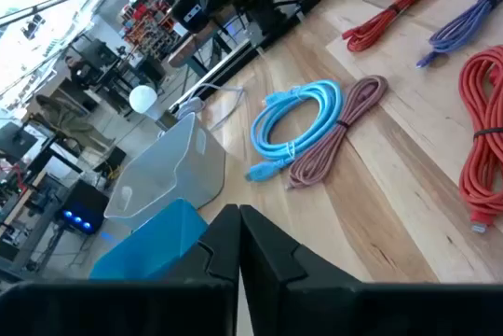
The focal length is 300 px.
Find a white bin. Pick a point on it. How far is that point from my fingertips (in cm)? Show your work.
Where the fingertips would meet: at (243, 223), depth ≈ 11.0 cm
White bin: at (150, 176), depth ≈ 58.8 cm
Ahead = object depth − fingertip depth = 58.8 − 11.0 = 47.8 cm
Right of the fingertips ≈ -13.7 cm
Down from the fingertips ≈ -0.7 cm
Straight-line distance = √(ahead² + right² + down²) = √(47.8² + (-13.7)² + (-0.7)²) = 49.7 cm
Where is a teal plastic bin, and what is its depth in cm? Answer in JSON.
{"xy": [140, 259], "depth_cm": 42.3}
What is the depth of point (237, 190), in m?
0.420
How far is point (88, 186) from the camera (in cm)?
361.1
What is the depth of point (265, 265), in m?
0.071
